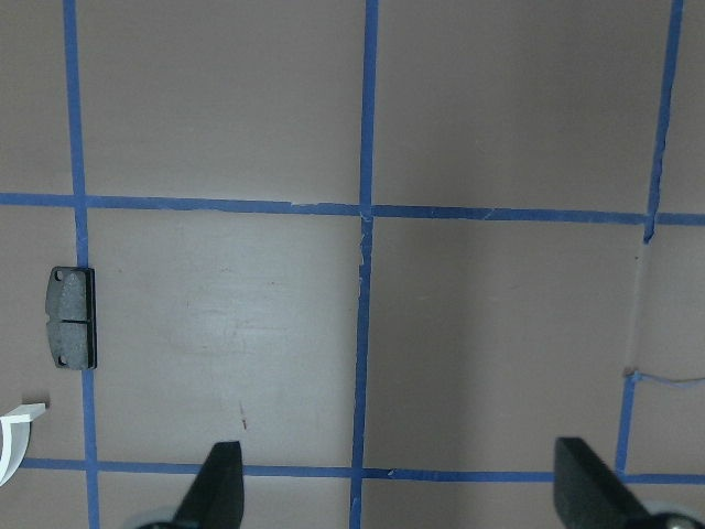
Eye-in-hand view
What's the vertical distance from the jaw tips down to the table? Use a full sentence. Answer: The tool tip's height over the table is 28.4 cm.
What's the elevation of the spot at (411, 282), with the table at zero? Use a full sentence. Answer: Measured up from the table, the spot at (411, 282) is at 0.0 cm.
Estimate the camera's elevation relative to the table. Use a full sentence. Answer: The lens's height over the table is 43.3 cm.
